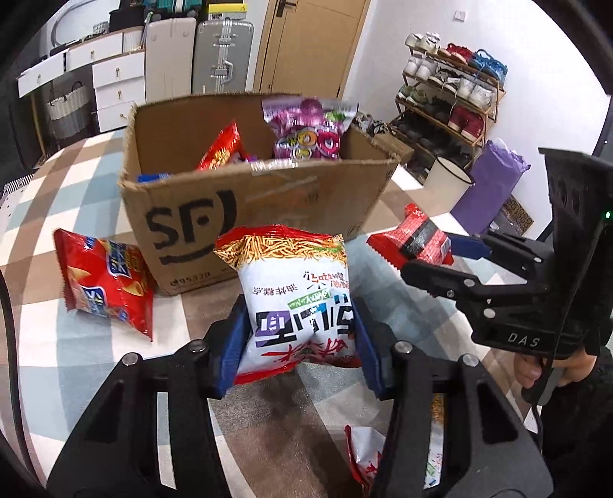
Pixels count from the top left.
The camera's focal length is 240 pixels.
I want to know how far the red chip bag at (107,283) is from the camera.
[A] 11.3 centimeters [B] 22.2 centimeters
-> A
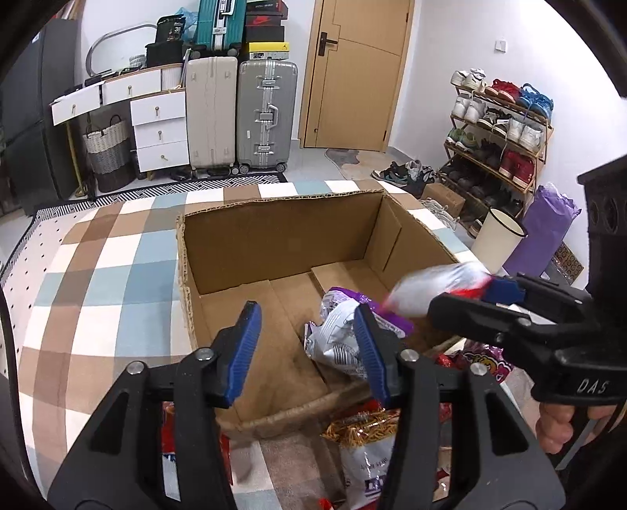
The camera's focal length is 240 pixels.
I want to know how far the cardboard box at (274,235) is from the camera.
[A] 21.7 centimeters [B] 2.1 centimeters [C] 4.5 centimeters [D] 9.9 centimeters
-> A
